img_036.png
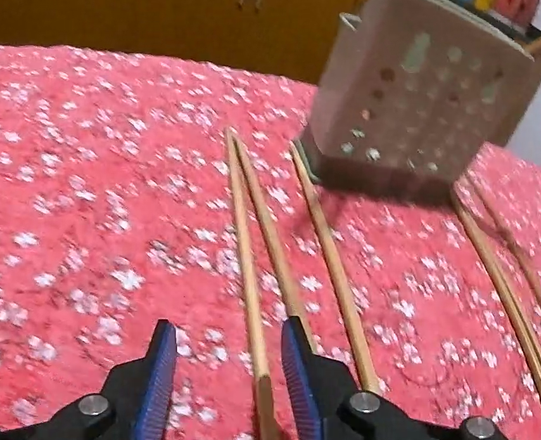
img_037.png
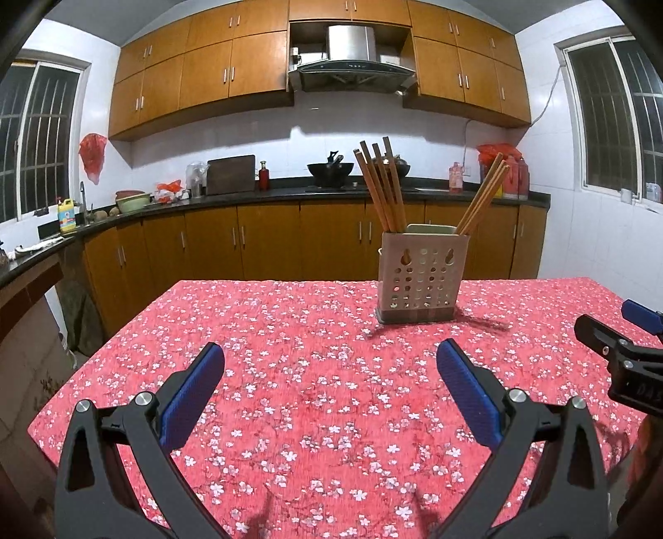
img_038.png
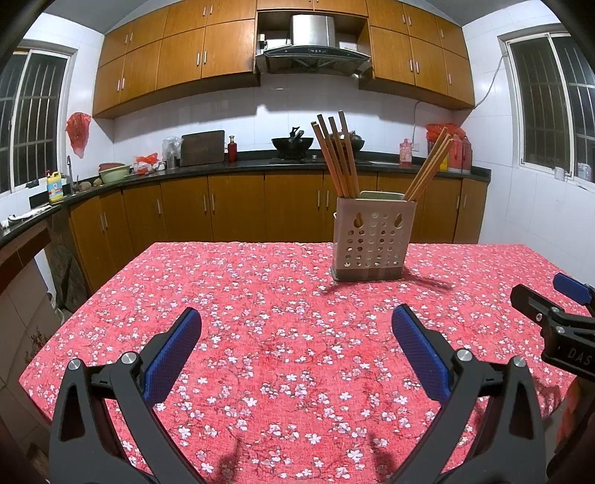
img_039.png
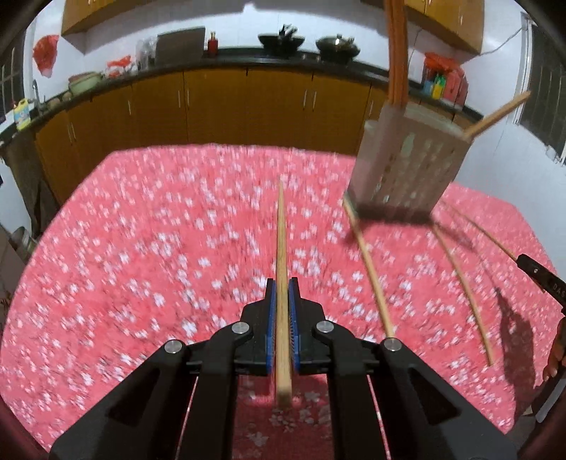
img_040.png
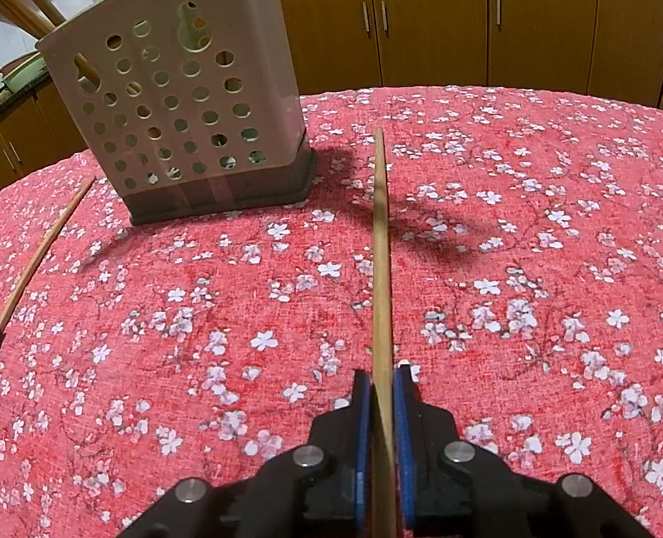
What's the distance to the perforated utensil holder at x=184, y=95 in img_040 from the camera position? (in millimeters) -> The camera is separated from the perforated utensil holder at x=184, y=95 in img_040 by 165 millimeters.
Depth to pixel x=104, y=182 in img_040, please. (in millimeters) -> Pixel x=104, y=182 in img_040 appears at a camera distance of 297 millimeters.
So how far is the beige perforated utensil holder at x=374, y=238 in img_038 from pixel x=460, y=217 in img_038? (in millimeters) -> The distance of the beige perforated utensil holder at x=374, y=238 in img_038 from pixel x=460, y=217 in img_038 is about 1757 millimeters.
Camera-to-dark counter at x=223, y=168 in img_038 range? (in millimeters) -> The scene depth at the dark counter at x=223, y=168 in img_038 is 1384 millimeters.
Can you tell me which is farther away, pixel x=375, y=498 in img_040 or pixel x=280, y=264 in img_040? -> Given pixel x=375, y=498 in img_040 and pixel x=280, y=264 in img_040, the farther one from the lens is pixel x=280, y=264 in img_040.
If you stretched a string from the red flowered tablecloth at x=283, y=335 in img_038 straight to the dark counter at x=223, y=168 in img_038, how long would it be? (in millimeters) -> The red flowered tablecloth at x=283, y=335 in img_038 and the dark counter at x=223, y=168 in img_038 are 1348 millimeters apart.
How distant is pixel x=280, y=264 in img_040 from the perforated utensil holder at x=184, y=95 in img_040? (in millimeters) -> The straight-line distance between the perforated utensil holder at x=184, y=95 in img_040 and pixel x=280, y=264 in img_040 is 98 millimeters.
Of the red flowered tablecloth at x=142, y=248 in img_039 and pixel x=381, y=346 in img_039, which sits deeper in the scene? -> When the red flowered tablecloth at x=142, y=248 in img_039 and pixel x=381, y=346 in img_039 are compared by camera distance, the farther is the red flowered tablecloth at x=142, y=248 in img_039.
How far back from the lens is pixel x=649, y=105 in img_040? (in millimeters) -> The range from the camera to pixel x=649, y=105 in img_040 is 1046 millimeters.
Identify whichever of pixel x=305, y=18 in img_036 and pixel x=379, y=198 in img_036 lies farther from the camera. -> Of pixel x=305, y=18 in img_036 and pixel x=379, y=198 in img_036, the one farther from the camera is pixel x=305, y=18 in img_036.
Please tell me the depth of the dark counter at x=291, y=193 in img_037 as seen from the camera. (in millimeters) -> The dark counter at x=291, y=193 in img_037 is at a depth of 1474 millimeters.
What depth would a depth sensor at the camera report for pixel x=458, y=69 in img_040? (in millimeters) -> Seen from the camera, pixel x=458, y=69 in img_040 lies at a depth of 1139 millimeters.
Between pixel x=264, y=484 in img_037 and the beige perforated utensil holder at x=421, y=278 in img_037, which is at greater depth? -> Looking at pixel x=264, y=484 in img_037 and the beige perforated utensil holder at x=421, y=278 in img_037, the one further back is the beige perforated utensil holder at x=421, y=278 in img_037.
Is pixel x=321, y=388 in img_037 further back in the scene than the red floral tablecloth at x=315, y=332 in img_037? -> No
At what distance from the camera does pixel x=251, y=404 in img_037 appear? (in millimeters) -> Looking through the camera, pixel x=251, y=404 in img_037 is about 230 millimeters away.
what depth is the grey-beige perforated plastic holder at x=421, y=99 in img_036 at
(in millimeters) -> In camera coordinates, the grey-beige perforated plastic holder at x=421, y=99 in img_036 has a depth of 224 millimeters.
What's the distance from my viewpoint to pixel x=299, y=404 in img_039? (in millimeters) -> The z-distance from the camera to pixel x=299, y=404 in img_039 is 115 millimeters.
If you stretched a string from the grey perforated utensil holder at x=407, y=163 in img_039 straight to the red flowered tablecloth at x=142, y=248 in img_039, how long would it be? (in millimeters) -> The Euclidean distance from the grey perforated utensil holder at x=407, y=163 in img_039 to the red flowered tablecloth at x=142, y=248 in img_039 measures 293 millimeters.
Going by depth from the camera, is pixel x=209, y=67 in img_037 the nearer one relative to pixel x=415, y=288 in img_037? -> No
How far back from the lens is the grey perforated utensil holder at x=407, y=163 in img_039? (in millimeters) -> The camera is separated from the grey perforated utensil holder at x=407, y=163 in img_039 by 200 millimeters.
